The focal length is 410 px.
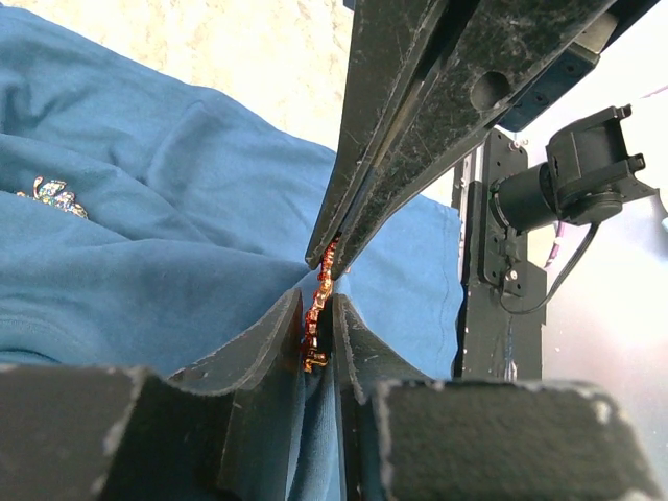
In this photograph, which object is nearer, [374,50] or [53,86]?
[374,50]

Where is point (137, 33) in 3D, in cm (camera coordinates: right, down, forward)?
(-14.4, -16.2, 29.8)

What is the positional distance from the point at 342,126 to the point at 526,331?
1.333ft

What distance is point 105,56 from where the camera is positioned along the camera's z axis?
0.274m

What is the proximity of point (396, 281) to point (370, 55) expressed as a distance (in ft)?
0.916

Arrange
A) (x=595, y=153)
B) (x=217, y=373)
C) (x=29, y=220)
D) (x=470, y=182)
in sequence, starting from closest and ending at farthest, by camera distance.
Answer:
(x=217, y=373) → (x=29, y=220) → (x=595, y=153) → (x=470, y=182)

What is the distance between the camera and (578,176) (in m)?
0.356

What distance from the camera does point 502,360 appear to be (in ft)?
1.340

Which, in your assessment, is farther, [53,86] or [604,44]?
[53,86]

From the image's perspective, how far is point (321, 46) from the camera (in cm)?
39.1

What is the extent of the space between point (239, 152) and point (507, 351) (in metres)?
0.323

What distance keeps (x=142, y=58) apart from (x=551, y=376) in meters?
0.492

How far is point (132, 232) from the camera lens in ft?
0.754

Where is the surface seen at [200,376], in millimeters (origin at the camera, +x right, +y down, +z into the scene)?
(-24, 22, 73)

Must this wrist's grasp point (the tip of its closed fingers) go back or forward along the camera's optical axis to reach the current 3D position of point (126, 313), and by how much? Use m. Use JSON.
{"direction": "forward", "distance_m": 0.046}

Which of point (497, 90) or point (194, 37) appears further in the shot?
point (194, 37)

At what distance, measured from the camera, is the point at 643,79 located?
615mm

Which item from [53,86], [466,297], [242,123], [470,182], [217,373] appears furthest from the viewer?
[470,182]

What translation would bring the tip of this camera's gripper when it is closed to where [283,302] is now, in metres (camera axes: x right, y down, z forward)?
(-0.010, -0.002, -0.019)

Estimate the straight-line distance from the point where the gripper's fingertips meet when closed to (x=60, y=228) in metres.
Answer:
0.141

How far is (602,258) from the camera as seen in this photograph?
56.5cm

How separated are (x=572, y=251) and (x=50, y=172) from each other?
0.559 meters

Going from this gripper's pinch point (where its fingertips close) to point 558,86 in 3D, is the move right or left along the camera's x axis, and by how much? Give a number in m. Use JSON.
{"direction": "right", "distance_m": 0.070}

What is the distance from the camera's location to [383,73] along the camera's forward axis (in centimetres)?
9.5

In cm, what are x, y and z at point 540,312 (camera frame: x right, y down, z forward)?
(23.3, 6.7, 45.7)

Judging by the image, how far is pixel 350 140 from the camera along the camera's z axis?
0.357 ft
